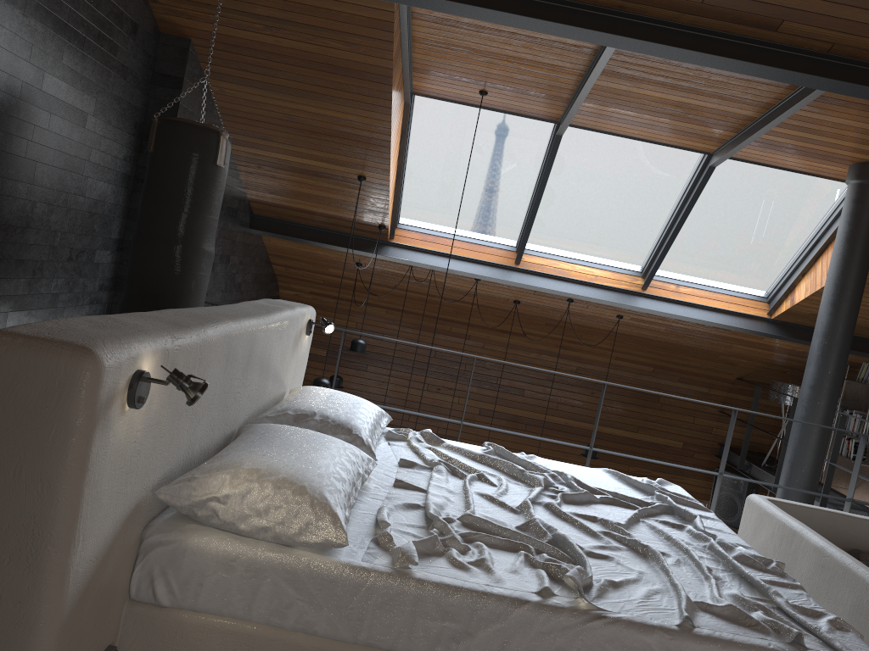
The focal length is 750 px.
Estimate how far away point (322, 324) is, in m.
3.74
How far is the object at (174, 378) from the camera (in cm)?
164.1
